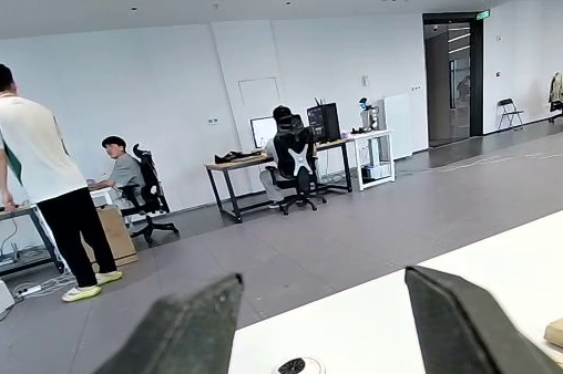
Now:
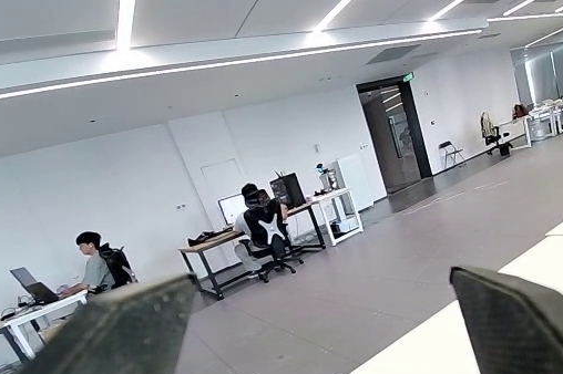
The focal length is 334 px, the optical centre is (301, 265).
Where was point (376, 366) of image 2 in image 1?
[370, 290]
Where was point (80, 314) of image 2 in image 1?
on the gripper
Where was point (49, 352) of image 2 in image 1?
on the gripper
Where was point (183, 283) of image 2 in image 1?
on the gripper
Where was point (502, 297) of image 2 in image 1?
on the gripper
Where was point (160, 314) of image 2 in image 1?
on the gripper
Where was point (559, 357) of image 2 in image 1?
on the gripper
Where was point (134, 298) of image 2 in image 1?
on the gripper
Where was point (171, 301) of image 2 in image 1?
on the gripper
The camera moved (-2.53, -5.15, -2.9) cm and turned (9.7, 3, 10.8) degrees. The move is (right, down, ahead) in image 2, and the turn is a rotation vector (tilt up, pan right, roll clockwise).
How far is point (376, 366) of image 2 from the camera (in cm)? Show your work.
Match in image 1: (370, 290)
Lens distortion: small
Corrected for the turn = (370, 290) rotated by (-9.7, -3, -10.8) degrees = (362, 335)
Disparity in y = 335 - 366 = -31 px
Pixels from centre = 335 - 265 = 70 px
Depth = (focal length × move down - pixels from centre × move ahead) / disparity = (334 × (-5.15) - 70 × (-2.9)) / (-31) = (-1720.1 - (-203)) / (-31) = -1517.1 / (-31) = 48.9 cm
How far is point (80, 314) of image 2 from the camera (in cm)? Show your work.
Match in image 1: it moves with the camera, so can't triangulate
Estimated depth ≈ 6.3 cm
